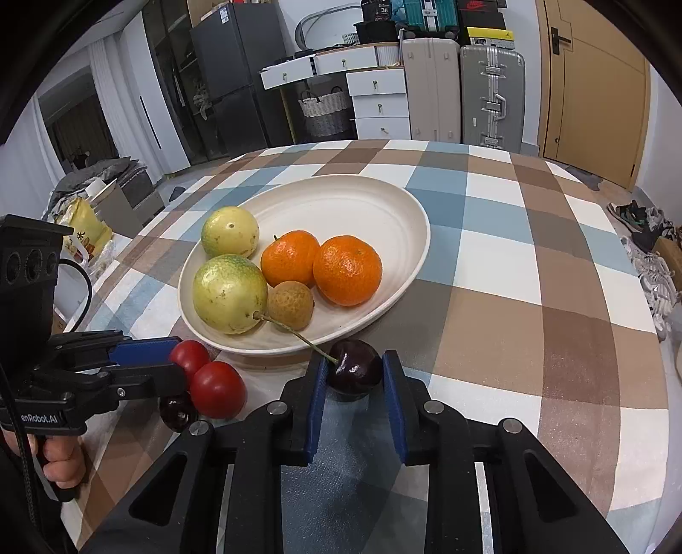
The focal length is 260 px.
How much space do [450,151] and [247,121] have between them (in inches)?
83.36

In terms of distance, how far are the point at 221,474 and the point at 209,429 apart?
15mm

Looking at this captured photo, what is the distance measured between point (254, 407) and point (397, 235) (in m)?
0.157

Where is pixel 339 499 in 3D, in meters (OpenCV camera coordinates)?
(-0.006, 0.095, 0.094)

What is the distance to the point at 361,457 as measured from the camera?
0.352ft

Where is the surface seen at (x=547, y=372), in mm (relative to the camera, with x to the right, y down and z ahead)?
(109, 44, 113)

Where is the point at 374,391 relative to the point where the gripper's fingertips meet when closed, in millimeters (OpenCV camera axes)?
(9, 14, 0)

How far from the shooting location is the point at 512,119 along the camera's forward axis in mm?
1047

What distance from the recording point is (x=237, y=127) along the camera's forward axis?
1775mm

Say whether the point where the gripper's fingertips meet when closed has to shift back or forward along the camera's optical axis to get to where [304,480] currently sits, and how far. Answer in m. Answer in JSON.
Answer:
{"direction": "back", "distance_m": 0.027}

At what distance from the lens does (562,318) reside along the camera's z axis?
0.430 feet

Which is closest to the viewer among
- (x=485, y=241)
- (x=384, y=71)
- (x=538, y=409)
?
(x=538, y=409)

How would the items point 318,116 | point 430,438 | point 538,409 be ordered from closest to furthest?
point 430,438
point 538,409
point 318,116

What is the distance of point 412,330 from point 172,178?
149.57 inches

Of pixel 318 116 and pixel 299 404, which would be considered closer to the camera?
pixel 299 404

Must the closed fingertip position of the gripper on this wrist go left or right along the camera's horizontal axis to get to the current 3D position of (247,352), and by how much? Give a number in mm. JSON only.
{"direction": "left", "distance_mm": 55}

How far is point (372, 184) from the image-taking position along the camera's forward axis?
8.99 inches

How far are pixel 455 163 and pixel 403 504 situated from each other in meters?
0.352

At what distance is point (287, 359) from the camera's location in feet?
0.494

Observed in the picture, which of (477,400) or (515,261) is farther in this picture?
(515,261)

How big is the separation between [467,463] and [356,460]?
0.245 ft

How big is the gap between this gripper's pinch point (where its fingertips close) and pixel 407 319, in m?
0.046

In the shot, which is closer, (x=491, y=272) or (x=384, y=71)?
(x=491, y=272)

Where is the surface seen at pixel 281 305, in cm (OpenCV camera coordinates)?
(-3.9, 0.6, 13.8)

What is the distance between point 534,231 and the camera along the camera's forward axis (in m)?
0.189

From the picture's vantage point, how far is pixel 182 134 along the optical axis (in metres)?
2.119

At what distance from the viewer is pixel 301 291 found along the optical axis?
0.471 ft
